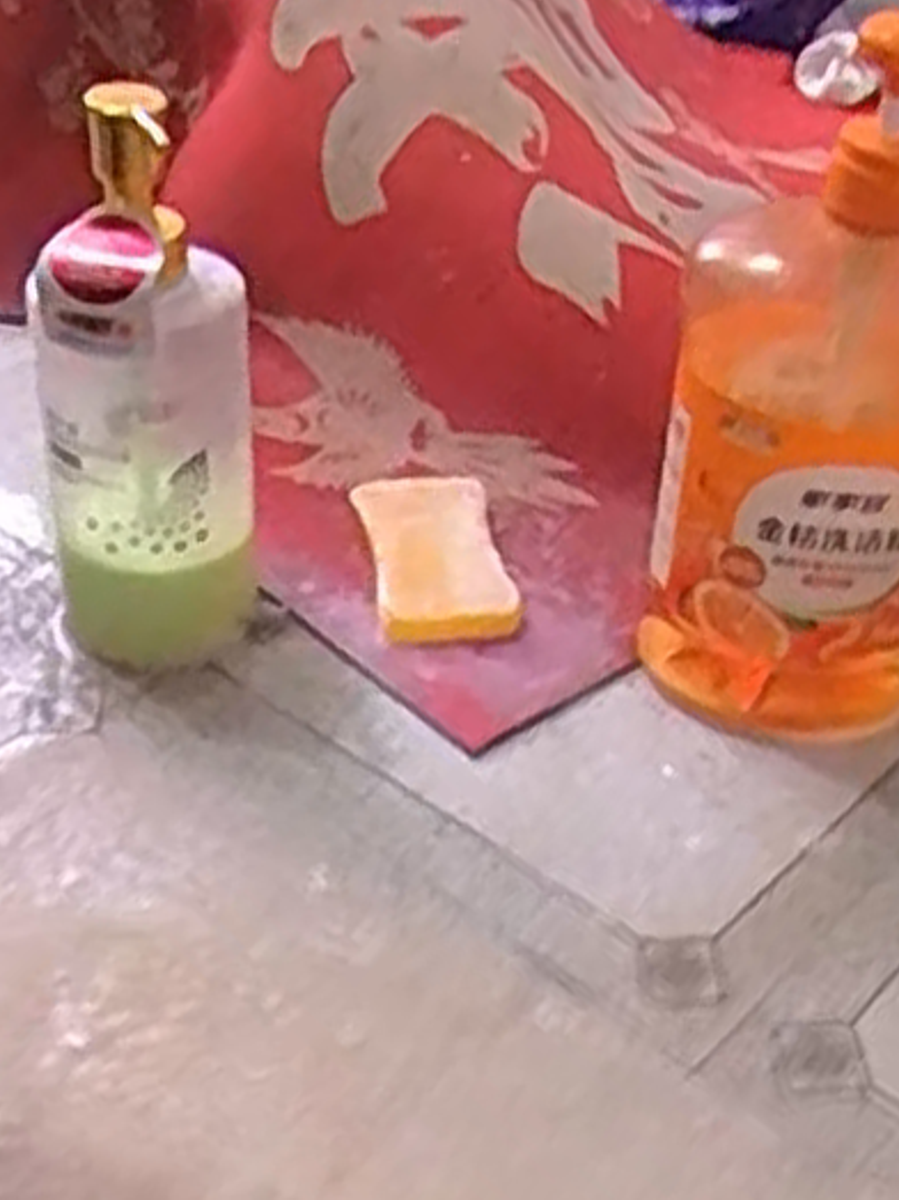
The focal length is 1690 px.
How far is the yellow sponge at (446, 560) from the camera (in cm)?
71.1
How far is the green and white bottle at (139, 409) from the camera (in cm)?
61.5
